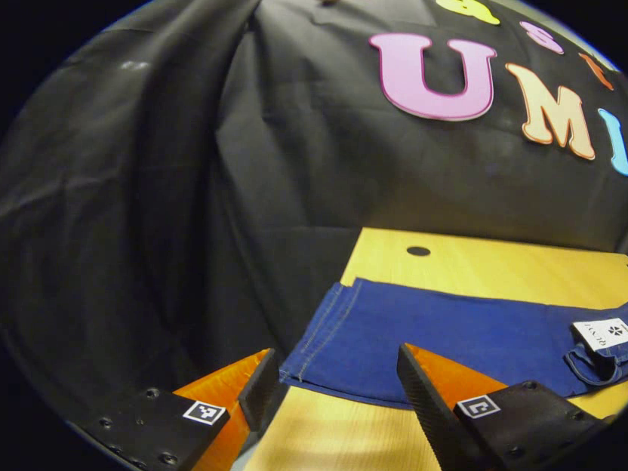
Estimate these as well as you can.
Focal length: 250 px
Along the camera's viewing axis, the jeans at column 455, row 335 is 8.3 inches out.
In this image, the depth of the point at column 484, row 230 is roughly 20.3 inches.
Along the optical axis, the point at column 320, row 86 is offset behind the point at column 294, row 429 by 16.7 inches.
